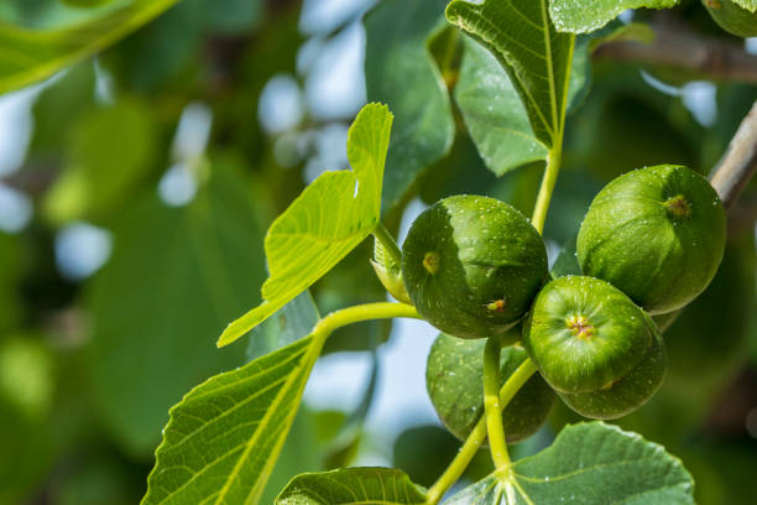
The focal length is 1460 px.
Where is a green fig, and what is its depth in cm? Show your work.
Location: (654, 237)
Edges: (581, 267), (722, 207)
Apparent size = sqrt((722 - 581)^2 + (267 - 207)^2) = 153 px
True size ≈ 4.1 cm
Depth = focal length * true size / apparent size = 1460 * 4.1 / 153 = 39.1 cm
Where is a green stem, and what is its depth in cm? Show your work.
Location: (494, 404)
Edges: (490, 337), (499, 468)
Apparent size = sqrt((499 - 490)^2 + (468 - 337)^2) = 131 px
True size ≈ 3.5 cm
Depth = focal length * true size / apparent size = 1460 * 3.5 / 131 = 39.0 cm
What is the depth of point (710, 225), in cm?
38.5
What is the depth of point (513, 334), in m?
0.399
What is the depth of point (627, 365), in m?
0.369
